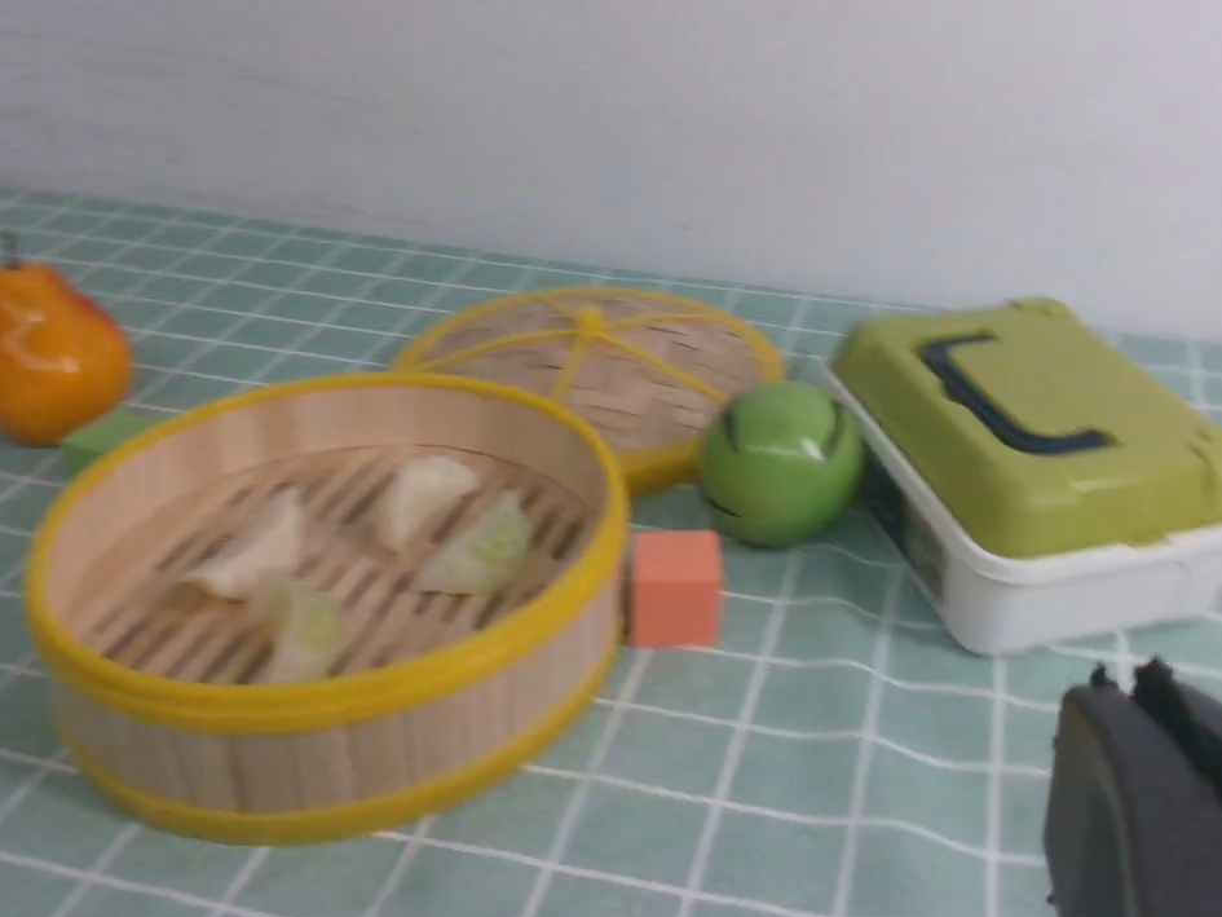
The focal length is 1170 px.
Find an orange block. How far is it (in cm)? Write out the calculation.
Location: (673, 560)
Opposite edges: (675, 532), (675, 646)
Span in pixels = 646 − 532 = 114 px
True span ≈ 4.7 cm
Distance = focal length × true span ÷ span in pixels = 1170 × 4.7 ÷ 114 = 48.2 cm
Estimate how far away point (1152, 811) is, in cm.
8.8
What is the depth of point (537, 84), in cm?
77.8
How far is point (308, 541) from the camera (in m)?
0.502
